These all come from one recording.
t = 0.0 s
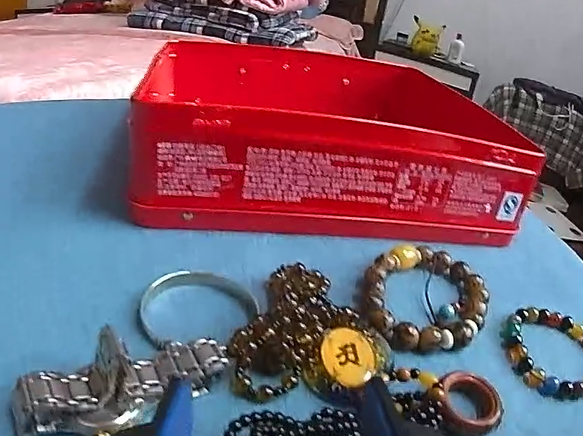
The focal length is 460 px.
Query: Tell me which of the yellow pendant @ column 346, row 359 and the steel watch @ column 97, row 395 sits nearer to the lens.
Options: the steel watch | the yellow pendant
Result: the steel watch
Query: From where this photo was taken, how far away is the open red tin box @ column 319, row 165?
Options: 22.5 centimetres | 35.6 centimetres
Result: 22.5 centimetres
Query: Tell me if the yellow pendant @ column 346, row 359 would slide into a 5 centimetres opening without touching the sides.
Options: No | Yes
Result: Yes
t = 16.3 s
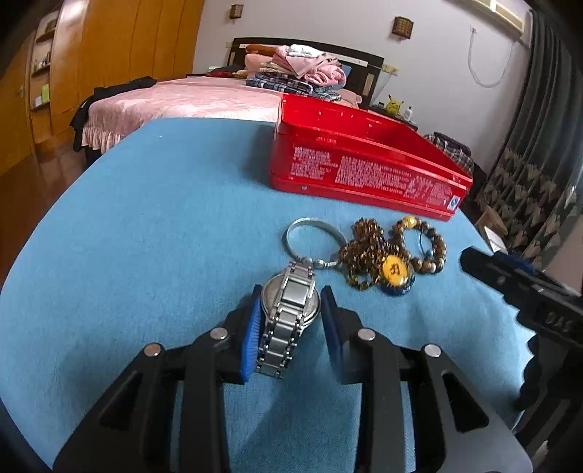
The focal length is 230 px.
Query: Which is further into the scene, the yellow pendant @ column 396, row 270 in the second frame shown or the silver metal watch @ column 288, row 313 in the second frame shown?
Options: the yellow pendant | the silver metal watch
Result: the yellow pendant
